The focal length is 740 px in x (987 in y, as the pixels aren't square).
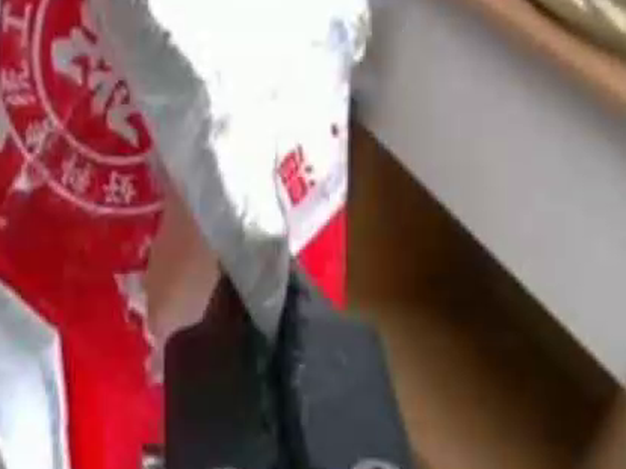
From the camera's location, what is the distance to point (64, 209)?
0.152m

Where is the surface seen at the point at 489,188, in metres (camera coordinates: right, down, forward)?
(0.172, -0.033, 0.785)

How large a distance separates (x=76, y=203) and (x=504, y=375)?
927mm

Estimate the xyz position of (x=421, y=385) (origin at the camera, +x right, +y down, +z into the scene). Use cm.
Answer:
(13.3, 14.5, 96.4)

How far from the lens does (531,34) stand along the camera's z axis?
28.44 inches

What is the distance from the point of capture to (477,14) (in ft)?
2.540

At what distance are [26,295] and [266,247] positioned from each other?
2.60 inches

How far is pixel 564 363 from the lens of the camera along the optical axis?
1.064m

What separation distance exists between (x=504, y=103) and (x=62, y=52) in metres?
0.660

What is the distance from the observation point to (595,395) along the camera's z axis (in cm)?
102.4

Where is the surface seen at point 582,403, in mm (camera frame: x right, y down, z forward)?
(345, 167, 1017)

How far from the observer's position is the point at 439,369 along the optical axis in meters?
0.991

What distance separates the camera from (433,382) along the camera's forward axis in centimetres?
97.4

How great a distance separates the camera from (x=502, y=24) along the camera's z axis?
0.749 m

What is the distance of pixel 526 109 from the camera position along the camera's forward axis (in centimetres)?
73.8
